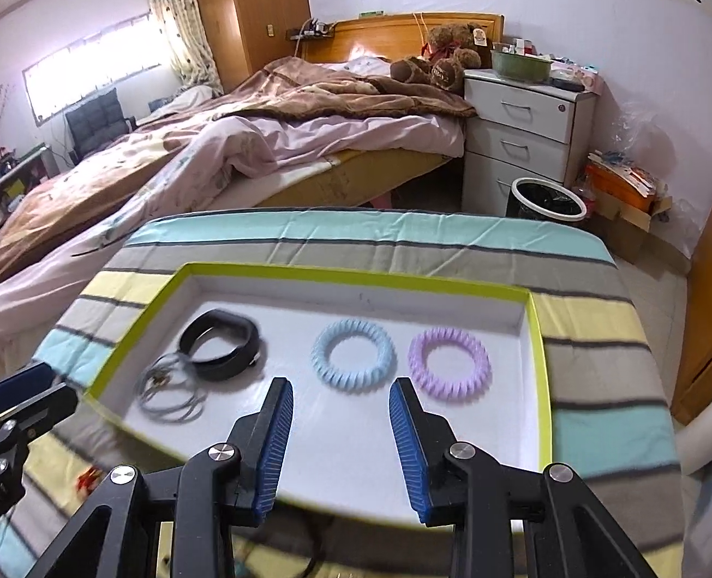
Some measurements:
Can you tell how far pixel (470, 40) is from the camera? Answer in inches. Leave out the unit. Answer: 40.0
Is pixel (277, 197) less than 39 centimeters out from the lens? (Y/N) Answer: N
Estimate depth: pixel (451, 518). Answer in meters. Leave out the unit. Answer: 0.063
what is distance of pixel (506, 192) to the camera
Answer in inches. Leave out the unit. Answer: 43.0
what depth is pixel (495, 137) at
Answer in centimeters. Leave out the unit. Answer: 99.5
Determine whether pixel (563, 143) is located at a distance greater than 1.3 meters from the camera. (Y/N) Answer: N
